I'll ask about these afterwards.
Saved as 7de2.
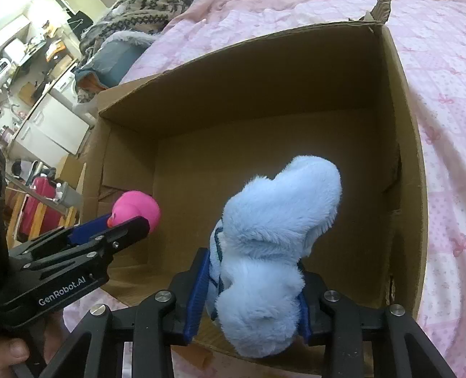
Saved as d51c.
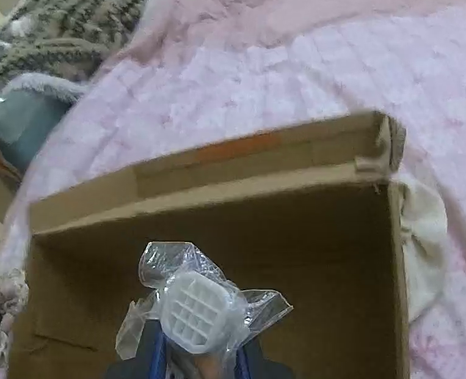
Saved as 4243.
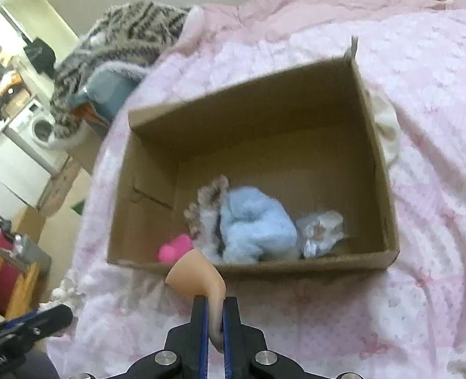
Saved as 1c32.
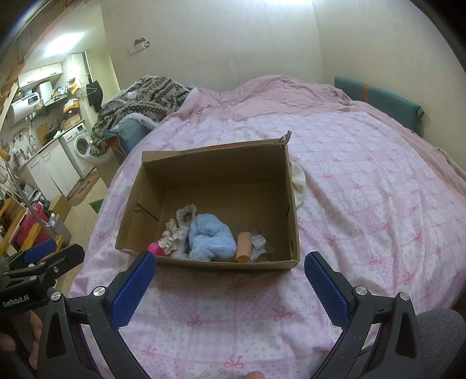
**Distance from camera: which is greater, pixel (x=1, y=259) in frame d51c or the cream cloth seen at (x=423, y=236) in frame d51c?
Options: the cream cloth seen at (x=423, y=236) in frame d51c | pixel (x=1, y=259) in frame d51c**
pixel (x=1, y=259) in frame d51c

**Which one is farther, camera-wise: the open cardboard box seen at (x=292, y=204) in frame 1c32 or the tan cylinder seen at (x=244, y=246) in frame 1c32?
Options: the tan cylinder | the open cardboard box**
the tan cylinder

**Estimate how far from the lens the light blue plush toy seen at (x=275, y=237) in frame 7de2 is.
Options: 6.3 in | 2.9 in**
2.9 in

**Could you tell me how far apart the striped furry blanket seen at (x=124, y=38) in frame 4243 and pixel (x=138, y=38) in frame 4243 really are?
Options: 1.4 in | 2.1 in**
2.1 in

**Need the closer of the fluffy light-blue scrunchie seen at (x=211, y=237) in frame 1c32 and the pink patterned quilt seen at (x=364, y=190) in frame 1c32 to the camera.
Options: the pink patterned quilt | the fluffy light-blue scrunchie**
the fluffy light-blue scrunchie

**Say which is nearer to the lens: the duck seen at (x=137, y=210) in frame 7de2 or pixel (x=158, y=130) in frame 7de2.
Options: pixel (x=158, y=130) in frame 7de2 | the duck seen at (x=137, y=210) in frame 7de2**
the duck seen at (x=137, y=210) in frame 7de2

